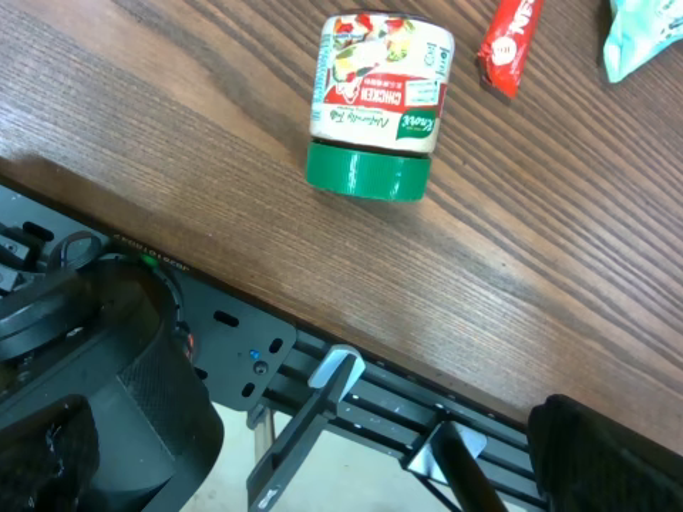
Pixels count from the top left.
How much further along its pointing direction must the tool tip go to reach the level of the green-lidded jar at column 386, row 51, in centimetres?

15.6 cm

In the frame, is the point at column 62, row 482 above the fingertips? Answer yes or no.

no

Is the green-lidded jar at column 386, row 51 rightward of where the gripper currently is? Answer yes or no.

yes

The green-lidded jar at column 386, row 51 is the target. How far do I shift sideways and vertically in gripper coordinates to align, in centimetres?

3.1 cm right, then 6.4 cm up

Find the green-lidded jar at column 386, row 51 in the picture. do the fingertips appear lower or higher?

lower

